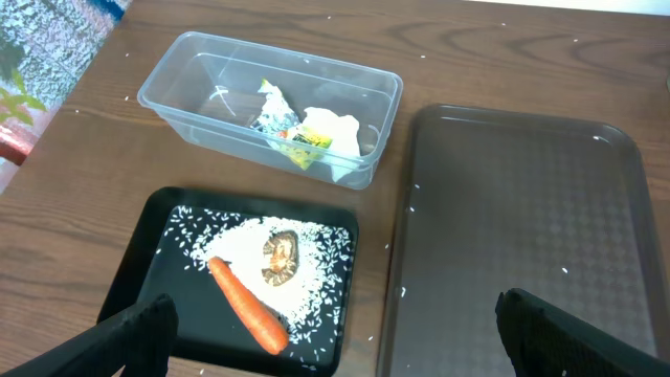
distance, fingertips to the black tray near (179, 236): 40.2 cm
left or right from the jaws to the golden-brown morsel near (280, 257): left
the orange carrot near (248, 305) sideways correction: left by 9.9 cm
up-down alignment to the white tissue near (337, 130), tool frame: down by 6.2 cm
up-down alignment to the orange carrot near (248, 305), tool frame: down by 21.1 cm
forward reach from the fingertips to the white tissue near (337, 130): 38.3 cm
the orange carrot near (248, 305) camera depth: 37.8 cm
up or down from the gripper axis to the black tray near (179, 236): down
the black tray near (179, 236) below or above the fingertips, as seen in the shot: above
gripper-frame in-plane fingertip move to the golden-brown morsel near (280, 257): left by 6.8 cm / down by 17.8 cm
